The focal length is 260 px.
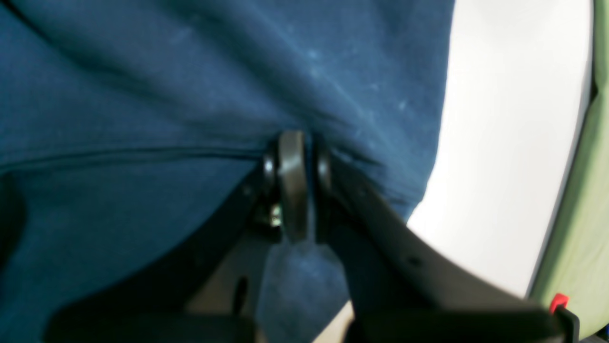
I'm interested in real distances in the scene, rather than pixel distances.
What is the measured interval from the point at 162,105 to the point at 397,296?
93mm

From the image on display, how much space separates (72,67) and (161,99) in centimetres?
2.7

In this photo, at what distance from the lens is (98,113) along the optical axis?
0.280 ft

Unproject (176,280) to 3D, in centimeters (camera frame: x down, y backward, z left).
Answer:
(2.2, -5.2, 2.6)

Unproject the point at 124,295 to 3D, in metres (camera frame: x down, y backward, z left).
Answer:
(0.023, -0.048, 0.033)

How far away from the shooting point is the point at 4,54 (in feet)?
0.243

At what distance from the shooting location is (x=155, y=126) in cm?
9.2

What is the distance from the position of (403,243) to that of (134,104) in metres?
0.095

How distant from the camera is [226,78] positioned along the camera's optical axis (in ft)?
0.318

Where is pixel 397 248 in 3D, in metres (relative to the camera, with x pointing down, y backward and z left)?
(0.018, -0.060, -0.021)

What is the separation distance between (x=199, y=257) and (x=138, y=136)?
5.6 centimetres

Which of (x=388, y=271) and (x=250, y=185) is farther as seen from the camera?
(x=250, y=185)

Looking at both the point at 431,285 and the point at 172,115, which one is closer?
the point at 431,285

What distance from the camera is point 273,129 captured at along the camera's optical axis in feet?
0.351

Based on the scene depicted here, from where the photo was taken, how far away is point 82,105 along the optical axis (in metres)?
0.084

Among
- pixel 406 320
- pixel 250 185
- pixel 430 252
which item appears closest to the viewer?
pixel 406 320

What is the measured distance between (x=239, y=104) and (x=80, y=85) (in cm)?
5.0

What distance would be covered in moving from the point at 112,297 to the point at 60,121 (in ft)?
0.219

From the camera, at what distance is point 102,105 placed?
0.086 metres

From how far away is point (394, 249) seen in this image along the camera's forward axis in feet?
0.196

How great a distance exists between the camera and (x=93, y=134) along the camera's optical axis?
85 mm

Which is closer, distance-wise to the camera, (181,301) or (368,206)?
(181,301)

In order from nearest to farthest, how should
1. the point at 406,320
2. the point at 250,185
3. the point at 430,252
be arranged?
the point at 406,320 < the point at 430,252 < the point at 250,185
